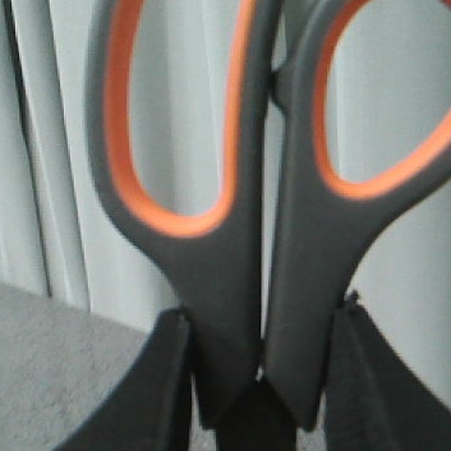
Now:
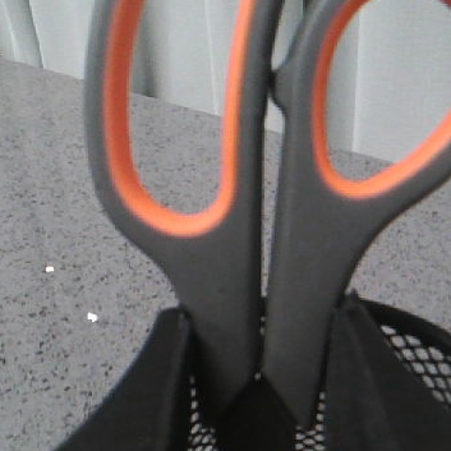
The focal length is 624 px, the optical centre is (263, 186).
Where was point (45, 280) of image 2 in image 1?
out of view
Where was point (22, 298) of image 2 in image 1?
out of view
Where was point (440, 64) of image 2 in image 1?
[411, 339]
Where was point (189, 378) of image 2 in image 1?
on the gripper
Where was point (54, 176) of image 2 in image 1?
hidden
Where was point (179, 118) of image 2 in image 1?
hidden
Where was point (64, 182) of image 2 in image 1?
hidden
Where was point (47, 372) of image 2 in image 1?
out of view
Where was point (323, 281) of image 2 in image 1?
moved
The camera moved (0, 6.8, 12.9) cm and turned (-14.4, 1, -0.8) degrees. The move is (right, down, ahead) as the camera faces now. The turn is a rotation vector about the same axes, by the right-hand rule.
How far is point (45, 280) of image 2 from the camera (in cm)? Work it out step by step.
Match in image 1: out of view, so can't triangulate
Depth by eye ≈ 30.9 cm
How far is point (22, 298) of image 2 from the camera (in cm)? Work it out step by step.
Match in image 1: out of view, so can't triangulate
Depth by eye ≈ 29.7 cm
